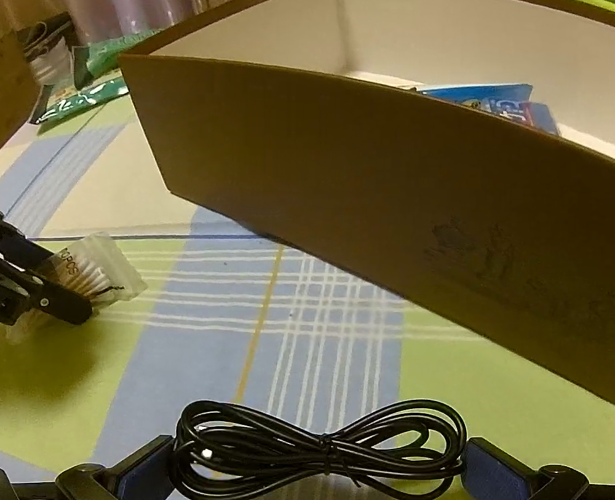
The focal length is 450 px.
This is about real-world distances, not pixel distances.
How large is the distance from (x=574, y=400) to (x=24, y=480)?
0.922ft

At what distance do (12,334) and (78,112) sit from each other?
13.67 inches

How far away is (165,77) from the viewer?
9.53 inches

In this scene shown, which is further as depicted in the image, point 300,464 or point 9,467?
point 9,467

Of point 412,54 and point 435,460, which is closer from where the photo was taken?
point 435,460

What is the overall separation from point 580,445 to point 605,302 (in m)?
0.068

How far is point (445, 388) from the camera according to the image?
199mm

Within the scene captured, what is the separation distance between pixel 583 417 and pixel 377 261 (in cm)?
12.9

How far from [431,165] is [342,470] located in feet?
0.374

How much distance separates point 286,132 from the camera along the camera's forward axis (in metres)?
0.212

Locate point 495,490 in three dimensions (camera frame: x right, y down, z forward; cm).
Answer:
(4.8, 5.9, 9.8)

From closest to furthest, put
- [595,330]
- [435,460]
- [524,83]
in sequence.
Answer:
[435,460]
[595,330]
[524,83]

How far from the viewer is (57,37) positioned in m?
1.266

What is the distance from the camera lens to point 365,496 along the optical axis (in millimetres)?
167

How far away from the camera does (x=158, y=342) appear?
0.794 ft

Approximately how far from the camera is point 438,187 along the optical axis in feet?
0.574

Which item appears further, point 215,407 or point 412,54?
point 412,54

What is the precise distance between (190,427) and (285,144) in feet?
0.463

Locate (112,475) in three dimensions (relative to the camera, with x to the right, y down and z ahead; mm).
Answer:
(-45, 49, 88)

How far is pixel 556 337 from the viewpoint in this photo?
0.591ft

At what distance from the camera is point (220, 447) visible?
0.121 metres

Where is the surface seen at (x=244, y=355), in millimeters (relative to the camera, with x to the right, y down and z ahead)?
(-32, 53, 228)

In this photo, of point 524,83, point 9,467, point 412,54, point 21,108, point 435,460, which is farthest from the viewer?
point 21,108
